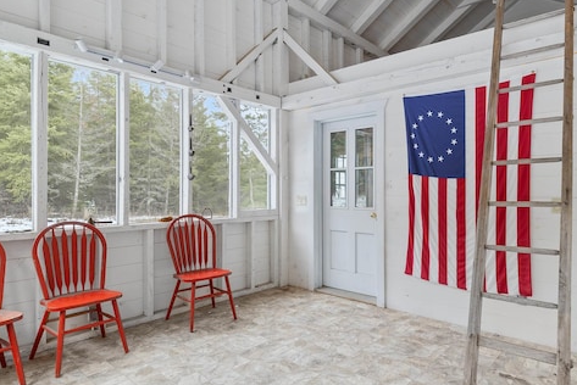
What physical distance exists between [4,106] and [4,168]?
0.48m

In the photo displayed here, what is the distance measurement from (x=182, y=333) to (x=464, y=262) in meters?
2.66

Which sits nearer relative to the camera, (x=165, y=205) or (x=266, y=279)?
(x=165, y=205)

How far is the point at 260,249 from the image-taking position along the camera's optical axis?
15.6 ft

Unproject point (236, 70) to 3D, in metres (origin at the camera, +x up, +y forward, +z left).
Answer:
(1.45, 4.35, 0.60)

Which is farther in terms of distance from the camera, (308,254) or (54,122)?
(308,254)

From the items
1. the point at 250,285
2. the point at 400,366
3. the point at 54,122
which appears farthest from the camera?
the point at 250,285

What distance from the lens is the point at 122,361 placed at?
2.89 metres

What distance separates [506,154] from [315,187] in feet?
7.43

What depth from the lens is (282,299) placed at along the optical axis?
4.34 m

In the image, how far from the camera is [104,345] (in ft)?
10.5

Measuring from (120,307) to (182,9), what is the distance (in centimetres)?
308

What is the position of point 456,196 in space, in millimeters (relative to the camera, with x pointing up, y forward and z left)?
(-40, 3312, -1595)

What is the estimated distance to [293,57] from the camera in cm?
514

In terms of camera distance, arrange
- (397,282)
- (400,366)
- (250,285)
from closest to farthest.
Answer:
1. (400,366)
2. (397,282)
3. (250,285)

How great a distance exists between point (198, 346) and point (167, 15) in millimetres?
3224

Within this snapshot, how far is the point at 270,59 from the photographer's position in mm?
4811

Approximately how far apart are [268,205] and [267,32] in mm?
2266

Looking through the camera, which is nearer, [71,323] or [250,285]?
[71,323]

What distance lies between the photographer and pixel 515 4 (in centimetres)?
624

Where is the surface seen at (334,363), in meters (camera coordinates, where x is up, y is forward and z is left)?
(-1.26, 2.69, -0.35)

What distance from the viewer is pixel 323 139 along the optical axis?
471 cm

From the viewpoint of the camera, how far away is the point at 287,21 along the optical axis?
4931 millimetres
